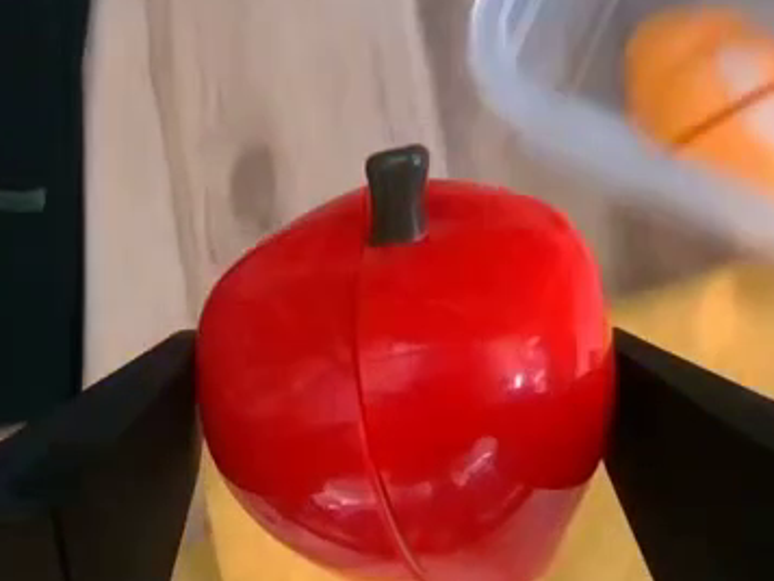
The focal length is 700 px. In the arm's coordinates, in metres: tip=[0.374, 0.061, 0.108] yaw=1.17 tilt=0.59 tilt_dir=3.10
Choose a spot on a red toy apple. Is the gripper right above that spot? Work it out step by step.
Red toy apple: at (402, 402)
Going straight down, the gripper lands at: (407, 359)
Error right in the picture ~ 0.003 m
Error up in the picture ~ -0.005 m
Picture right, in the arm's axes = (cos(yaw), sin(yaw)) = (cos(1.17), sin(1.17)) = (0.390, 0.921)
Picture up, in the arm's axes = (-sin(yaw), cos(yaw)) = (-0.921, 0.390)
Move = error right * picture right + error up * picture up = 0.003 * (0.390, 0.921) + (-0.005) * (-0.921, 0.390) = (0.006, 0.001) m
Target = tip + move = (0.374, 0.061) + (0.006, 0.001) = (0.380, 0.062) m
Length of the move = sqrt(0.006**2 + 0.001**2) = 0.006 m
Lined up (within 0.02 m)? 0.006 < 0.02, so yes
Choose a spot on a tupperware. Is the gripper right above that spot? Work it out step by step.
Tupperware: at (759, 66)
Going straight down, the gripper lands at: (407, 359)
Error right in the picture ~ 0.083 m
Error up in the picture ~ 0.078 m
Picture right, in the arm's axes = (cos(yaw), sin(yaw)) = (cos(1.17), sin(1.17)) = (0.390, 0.921)
Picture up, in the arm's axes = (-sin(yaw), cos(yaw)) = (-0.921, 0.390)
Move = error right * picture right + error up * picture up = 0.083 * (0.390, 0.921) + 0.078 * (-0.921, 0.390) = (-0.039, 0.107) m
Target = tip + move = (0.374, 0.061) + (-0.039, 0.107) = (0.335, 0.168) m
Length of the move = sqrt((-0.039)**2 + 0.107**2) = 0.114 m
Lined up (within 0.02 m)? 0.114 >= 0.02, so no
